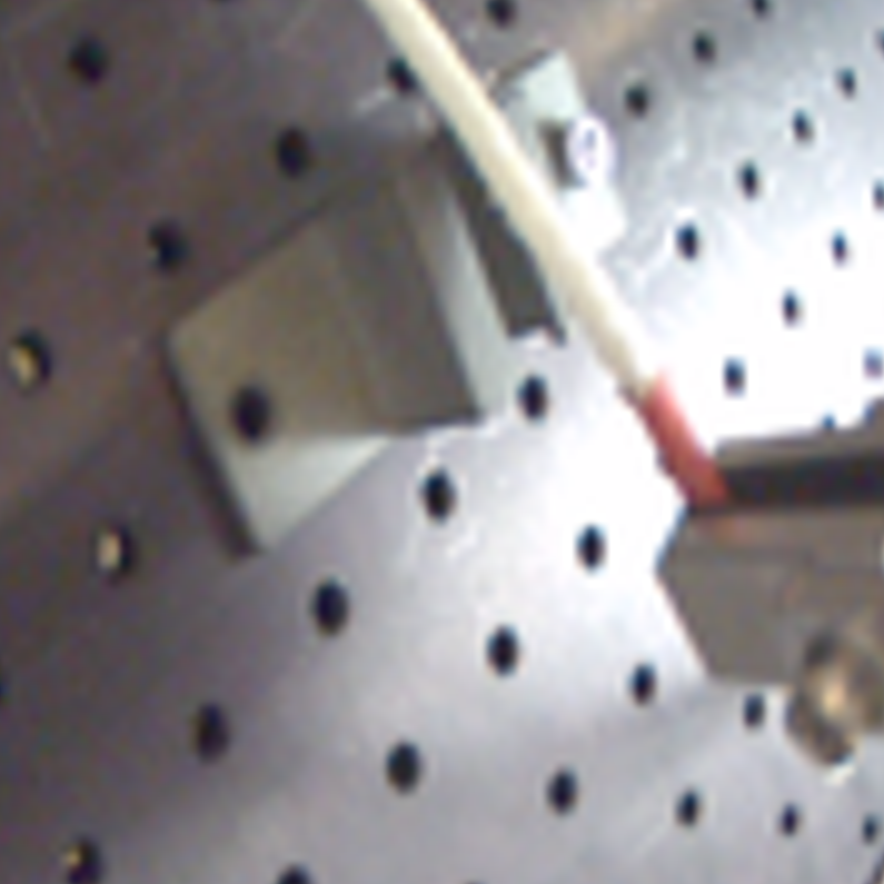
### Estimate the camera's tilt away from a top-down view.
Roughly 33°.

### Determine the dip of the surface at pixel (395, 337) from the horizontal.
Roughly 89°.

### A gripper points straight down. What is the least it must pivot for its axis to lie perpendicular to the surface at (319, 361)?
Roughly 2°.

